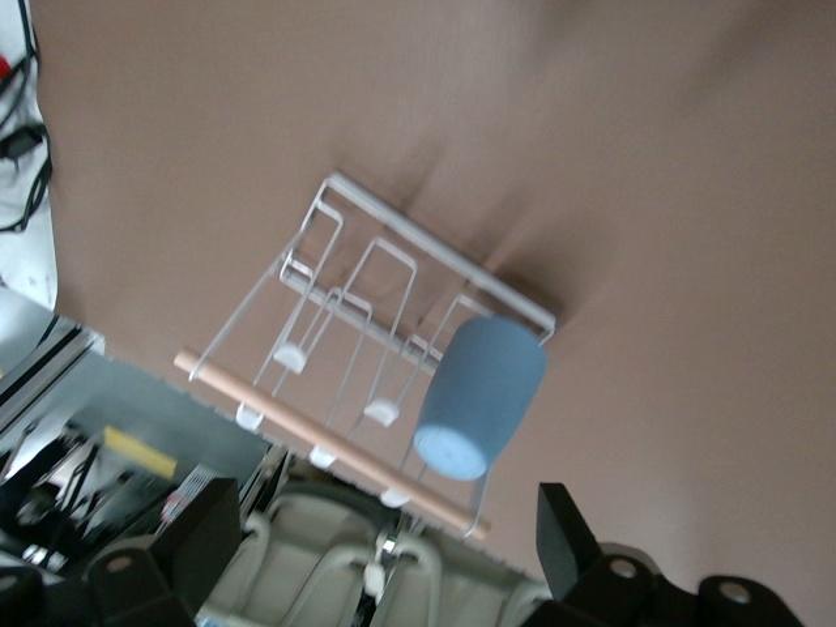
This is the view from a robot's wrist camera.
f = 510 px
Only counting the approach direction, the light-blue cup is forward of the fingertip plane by 167 millimeters.
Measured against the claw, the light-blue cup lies right.
